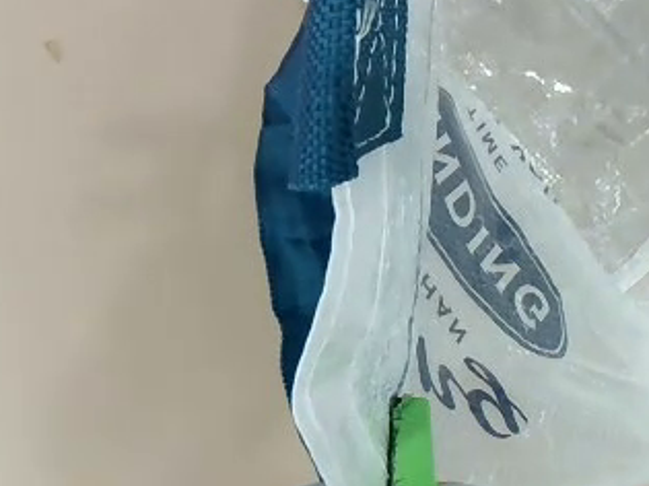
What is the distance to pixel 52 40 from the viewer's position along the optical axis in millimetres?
345

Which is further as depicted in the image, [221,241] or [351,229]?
[221,241]

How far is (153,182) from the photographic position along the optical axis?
1.181 ft

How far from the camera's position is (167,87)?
1.158ft

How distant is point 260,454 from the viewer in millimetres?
386

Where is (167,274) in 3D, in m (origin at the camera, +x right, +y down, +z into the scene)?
(-0.078, 0.016, 0.368)

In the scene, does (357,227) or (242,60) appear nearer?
(357,227)

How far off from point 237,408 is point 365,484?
0.926 feet

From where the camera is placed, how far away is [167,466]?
38.4cm

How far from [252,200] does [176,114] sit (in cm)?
5.6

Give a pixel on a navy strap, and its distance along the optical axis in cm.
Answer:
[347, 64], 10.3 cm

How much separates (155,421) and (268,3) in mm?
220

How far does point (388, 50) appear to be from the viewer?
0.357 feet

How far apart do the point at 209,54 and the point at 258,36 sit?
2.6 centimetres

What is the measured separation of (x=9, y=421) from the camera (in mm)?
375

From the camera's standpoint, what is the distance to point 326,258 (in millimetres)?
108

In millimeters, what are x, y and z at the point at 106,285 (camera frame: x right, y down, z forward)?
(-110, 22, 367)
